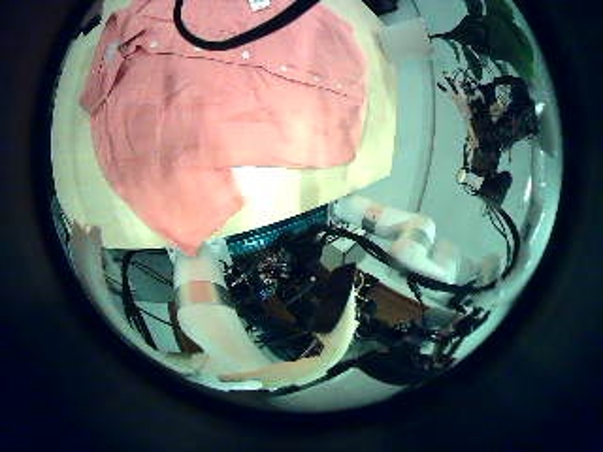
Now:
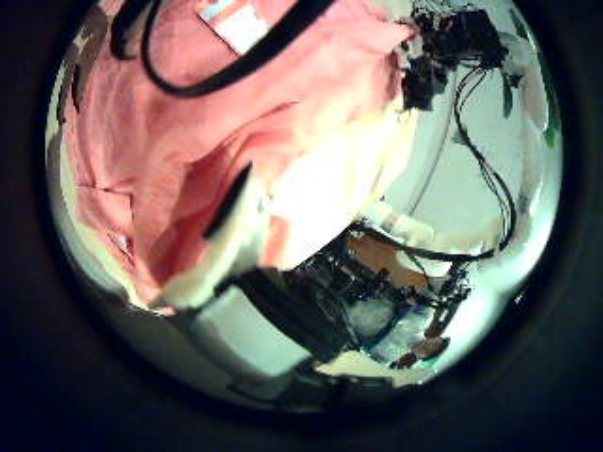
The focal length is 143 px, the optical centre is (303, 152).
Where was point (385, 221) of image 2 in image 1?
[365, 215]
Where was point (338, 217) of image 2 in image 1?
[293, 173]
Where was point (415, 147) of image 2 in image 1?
[401, 171]
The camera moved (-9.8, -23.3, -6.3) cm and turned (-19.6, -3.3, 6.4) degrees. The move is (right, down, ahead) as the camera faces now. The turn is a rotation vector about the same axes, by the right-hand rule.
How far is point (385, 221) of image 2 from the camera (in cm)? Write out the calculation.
Same point in image 1: (365, 215)
Lens distortion: too large to triangulate
Depth ~ 45.7 cm
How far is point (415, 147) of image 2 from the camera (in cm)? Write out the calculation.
Same point in image 1: (401, 171)
Lens distortion: too large to triangulate
Depth ~ 97.8 cm
